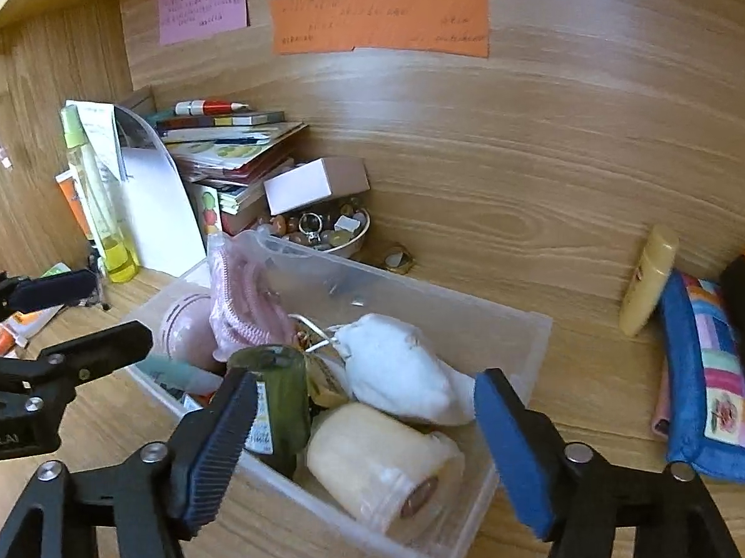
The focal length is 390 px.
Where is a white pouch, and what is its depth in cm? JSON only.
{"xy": [401, 364], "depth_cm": 19.4}
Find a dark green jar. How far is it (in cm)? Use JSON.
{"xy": [276, 395], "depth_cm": 17.9}
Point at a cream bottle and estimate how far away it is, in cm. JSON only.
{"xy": [648, 283], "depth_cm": 25.8}
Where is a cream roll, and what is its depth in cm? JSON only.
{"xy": [383, 464], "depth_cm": 16.7}
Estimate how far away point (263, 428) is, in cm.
18.2
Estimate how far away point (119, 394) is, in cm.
27.6
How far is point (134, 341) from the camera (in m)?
0.144
